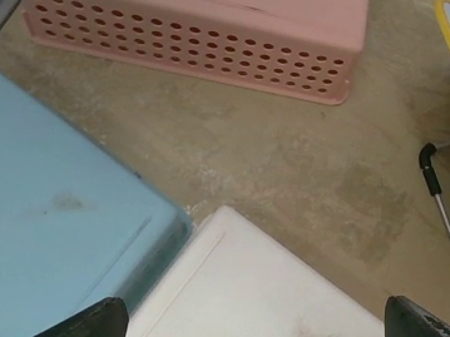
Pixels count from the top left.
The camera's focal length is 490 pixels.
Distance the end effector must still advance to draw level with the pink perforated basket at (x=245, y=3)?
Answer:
29.6 cm
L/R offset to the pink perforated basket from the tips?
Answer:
left: 1.7 cm
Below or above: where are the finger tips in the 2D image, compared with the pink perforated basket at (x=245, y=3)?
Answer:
below
